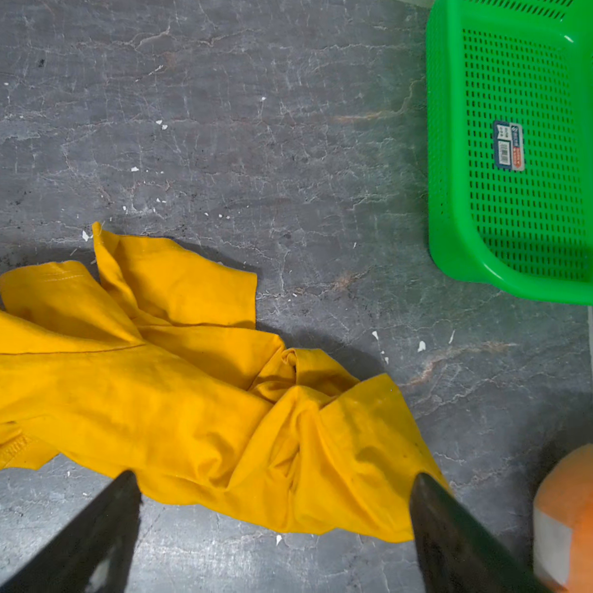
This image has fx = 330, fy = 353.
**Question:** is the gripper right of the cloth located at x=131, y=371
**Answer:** yes

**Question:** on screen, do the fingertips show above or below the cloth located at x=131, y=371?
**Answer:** Below.

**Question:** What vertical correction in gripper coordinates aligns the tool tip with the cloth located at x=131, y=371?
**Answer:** Down by 6.8 cm.

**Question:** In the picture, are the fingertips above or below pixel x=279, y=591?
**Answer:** Above.

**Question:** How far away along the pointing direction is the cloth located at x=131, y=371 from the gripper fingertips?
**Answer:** Approximately 13.3 cm.

